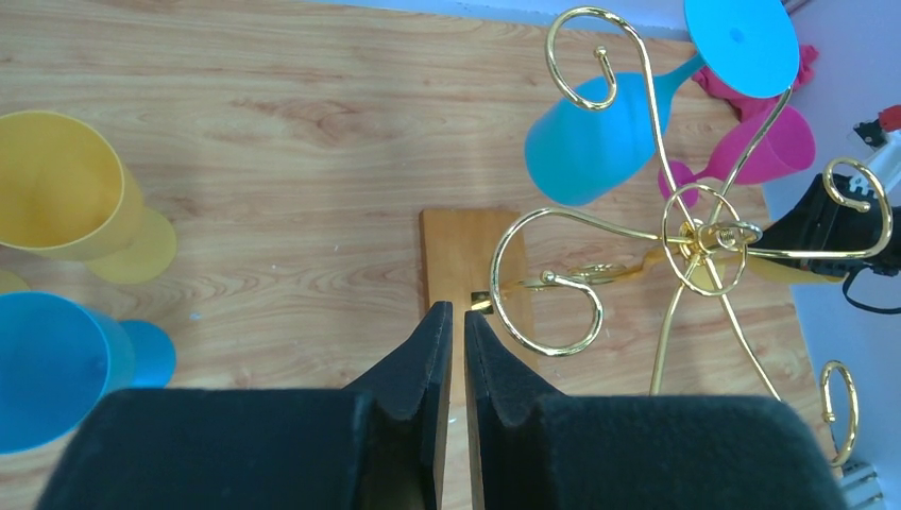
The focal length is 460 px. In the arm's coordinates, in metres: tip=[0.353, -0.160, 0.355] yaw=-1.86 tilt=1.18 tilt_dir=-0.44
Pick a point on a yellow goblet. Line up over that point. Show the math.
Yellow goblet: pixel (77, 217)
Going straight down, the gripper lands at: (344, 365)
Offset right in the picture ≈ -0.215 m
Offset up in the picture ≈ 0.097 m
Picture right, in the arm's axes = (cos(yaw), sin(yaw)) = (cos(-1.86), sin(-1.86)) = (-0.285, -0.958)
Picture up, in the arm's axes = (-sin(yaw), cos(yaw)) = (0.958, -0.285)
Move = offset right * picture right + offset up * picture up = -0.215 * (-0.285, -0.958) + 0.097 * (0.958, -0.285) = (0.154, 0.178) m
Target = tip + move = (0.353, -0.160) + (0.154, 0.178) = (0.507, 0.018) m
Distance to move = sqrt(0.154^2 + 0.178^2) = 0.235 m
Lined up before the move (within 0.02 m)? 0.235 >= 0.02, so no
